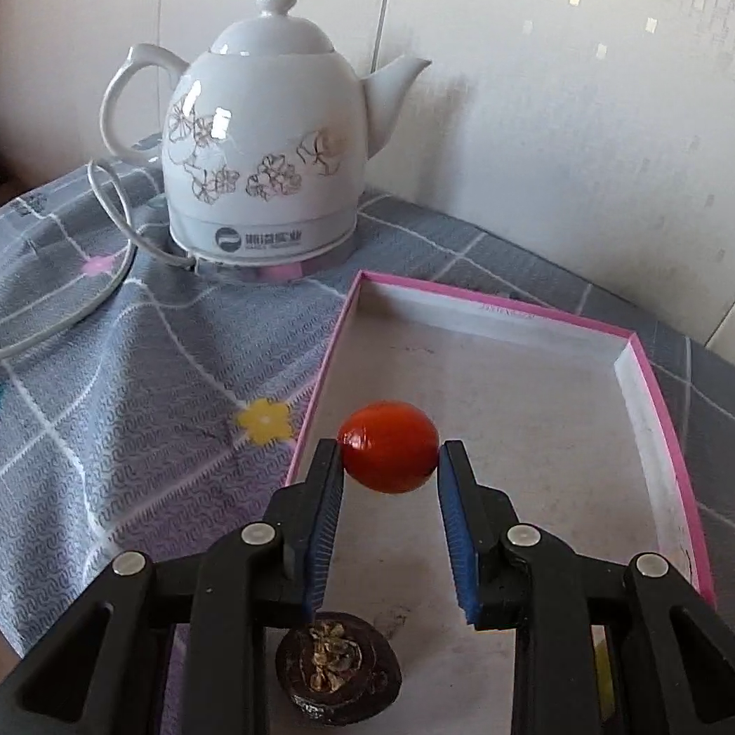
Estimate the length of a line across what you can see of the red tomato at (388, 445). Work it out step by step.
Actual span ≈ 2.7 cm
Endpoints: (388, 401), (388, 493)
Span in the image = 493 − 401 = 92 px
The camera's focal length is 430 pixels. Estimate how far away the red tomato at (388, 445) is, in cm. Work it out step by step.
Depth = focal length × actual span / span in the image = 430 × 2.7 / 92 = 12.6 cm
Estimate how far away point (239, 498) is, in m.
0.171
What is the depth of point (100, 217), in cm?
31.1
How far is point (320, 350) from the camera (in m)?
0.249
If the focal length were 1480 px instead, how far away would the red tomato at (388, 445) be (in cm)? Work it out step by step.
Depth = focal length × actual span / span in the image = 1480 × 2.7 / 92 = 43.4 cm
